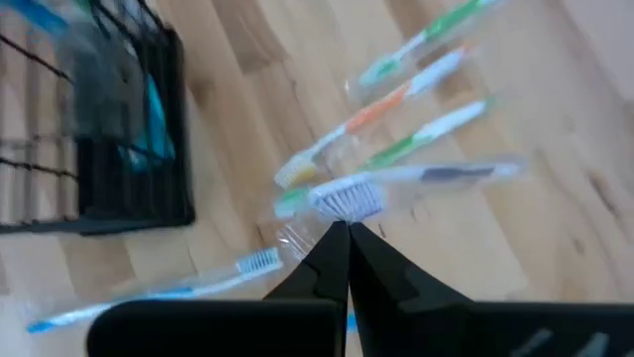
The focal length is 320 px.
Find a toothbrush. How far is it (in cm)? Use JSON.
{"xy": [298, 170], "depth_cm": 24.3}
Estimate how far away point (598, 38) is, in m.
0.253
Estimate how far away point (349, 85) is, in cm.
25.4
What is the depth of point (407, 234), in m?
0.236
